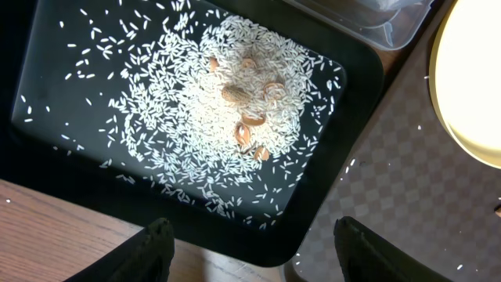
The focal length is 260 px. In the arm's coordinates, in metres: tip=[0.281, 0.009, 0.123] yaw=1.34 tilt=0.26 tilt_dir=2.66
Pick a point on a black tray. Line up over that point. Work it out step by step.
Black tray: pixel (41, 171)
Spot straight below the gripper: (241, 150)
Gap right in the picture ≈ -0.157 m
Gap up in the picture ≈ -0.011 m
Picture right, in the arm's axes = (cos(yaw), sin(yaw)) = (cos(1.34), sin(1.34)) = (0.229, 0.973)
Picture up, in the arm's axes = (-sin(yaw), cos(yaw)) = (-0.973, 0.229)
Move = gap right * picture right + gap up * picture up = -0.157 * (0.229, 0.973) + (-0.011) * (-0.973, 0.229) = (-0.025, -0.155) m
New position = tip + move = (0.281, 0.009) + (-0.025, -0.155) = (0.256, -0.146) m
Length of the move = sqrt((-0.025)^2 + (-0.155)^2) = 0.157 m
Lined up before the move (within 0.02 m)? 0.157 >= 0.02, so no
